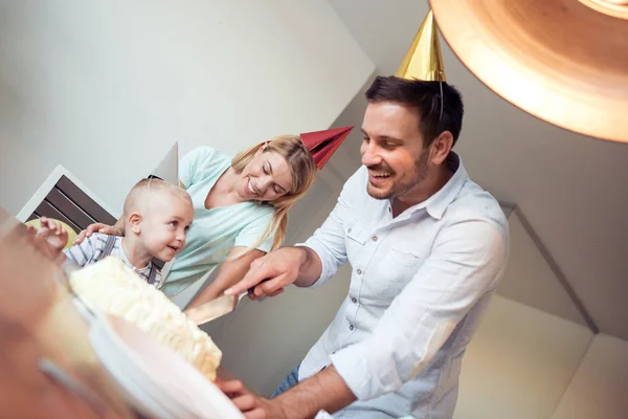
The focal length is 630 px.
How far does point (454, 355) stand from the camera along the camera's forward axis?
100 centimetres

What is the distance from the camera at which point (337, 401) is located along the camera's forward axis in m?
0.78

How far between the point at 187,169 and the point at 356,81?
510mm

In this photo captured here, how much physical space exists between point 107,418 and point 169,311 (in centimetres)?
27

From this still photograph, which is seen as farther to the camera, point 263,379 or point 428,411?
point 263,379

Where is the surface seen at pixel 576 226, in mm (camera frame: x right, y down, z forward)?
(581, 38, 1390)

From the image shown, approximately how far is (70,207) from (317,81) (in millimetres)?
624

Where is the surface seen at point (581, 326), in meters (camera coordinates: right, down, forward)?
(0.67, 0.29, 1.58)

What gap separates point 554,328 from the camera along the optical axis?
5.31 ft

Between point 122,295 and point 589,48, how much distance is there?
518mm

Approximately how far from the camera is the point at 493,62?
589 mm

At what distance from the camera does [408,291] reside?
0.85m

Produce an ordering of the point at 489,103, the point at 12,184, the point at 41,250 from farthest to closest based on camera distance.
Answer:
the point at 489,103
the point at 12,184
the point at 41,250

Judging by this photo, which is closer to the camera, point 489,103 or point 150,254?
point 150,254

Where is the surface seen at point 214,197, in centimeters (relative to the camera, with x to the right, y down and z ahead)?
(-17, -2, 105)

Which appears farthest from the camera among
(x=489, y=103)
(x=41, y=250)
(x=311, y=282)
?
(x=489, y=103)

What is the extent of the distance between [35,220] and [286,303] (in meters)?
0.61

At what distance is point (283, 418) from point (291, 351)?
668mm

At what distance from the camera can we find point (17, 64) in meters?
0.94

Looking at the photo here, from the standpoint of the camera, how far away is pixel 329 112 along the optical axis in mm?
1370

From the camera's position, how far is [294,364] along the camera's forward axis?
1.33 meters

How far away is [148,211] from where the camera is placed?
3.21 ft
